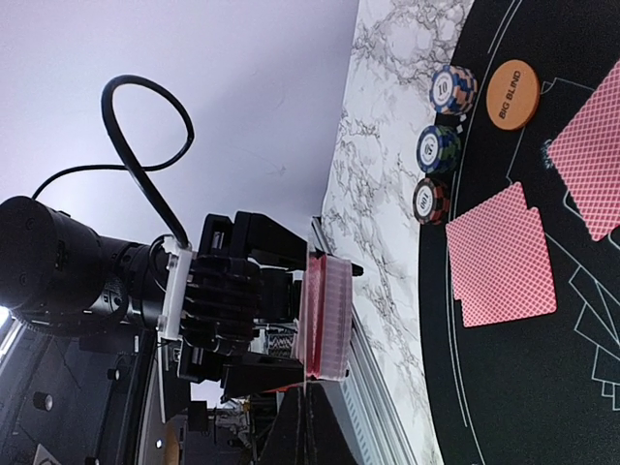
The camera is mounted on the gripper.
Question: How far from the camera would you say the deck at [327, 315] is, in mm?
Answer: 158 mm

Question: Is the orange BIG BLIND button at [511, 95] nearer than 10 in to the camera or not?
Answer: Yes

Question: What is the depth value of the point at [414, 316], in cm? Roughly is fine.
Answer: 30 cm

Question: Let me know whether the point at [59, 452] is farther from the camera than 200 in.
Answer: No

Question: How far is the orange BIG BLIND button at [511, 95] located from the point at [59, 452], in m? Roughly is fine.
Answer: 4.32 m

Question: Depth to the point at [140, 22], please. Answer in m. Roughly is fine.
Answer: 0.48 m

